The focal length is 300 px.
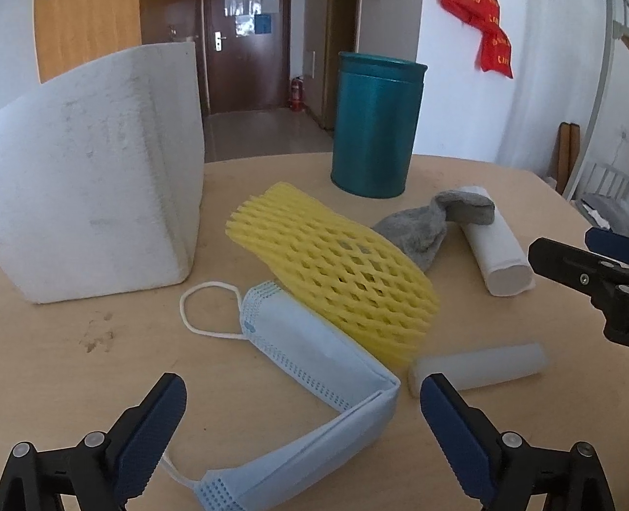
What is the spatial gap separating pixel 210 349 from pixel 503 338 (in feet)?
0.641

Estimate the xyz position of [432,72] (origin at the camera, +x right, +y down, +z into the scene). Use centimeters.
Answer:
(59.1, -93.7, 122.5)

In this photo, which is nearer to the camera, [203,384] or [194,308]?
[203,384]

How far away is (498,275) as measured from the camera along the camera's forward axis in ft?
0.632

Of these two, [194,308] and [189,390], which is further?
[194,308]

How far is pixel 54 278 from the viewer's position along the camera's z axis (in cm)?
16.2

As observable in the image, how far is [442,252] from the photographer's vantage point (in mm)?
241

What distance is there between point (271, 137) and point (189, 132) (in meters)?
2.620

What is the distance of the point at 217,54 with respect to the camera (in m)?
2.909

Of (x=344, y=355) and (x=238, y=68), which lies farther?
(x=238, y=68)

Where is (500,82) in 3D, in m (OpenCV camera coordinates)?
(1.066, -1.035, 1.272)

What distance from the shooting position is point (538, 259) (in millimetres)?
121

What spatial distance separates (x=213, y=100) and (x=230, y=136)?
3.704ft

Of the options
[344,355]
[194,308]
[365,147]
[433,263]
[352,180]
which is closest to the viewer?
[344,355]

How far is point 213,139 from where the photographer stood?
8.529 ft

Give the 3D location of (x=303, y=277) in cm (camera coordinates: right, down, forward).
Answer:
(-0.5, 1.0, 13.9)

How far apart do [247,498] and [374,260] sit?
11.8 centimetres

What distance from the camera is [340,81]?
0.830 ft

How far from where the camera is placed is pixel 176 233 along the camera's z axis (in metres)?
0.175

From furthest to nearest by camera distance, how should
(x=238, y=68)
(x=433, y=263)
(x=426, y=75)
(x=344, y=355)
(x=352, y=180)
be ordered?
(x=238, y=68) → (x=426, y=75) → (x=352, y=180) → (x=433, y=263) → (x=344, y=355)

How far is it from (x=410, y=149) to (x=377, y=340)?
0.747 feet

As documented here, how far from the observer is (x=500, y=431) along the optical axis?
0.124 metres

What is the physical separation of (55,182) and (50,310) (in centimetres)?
12.0
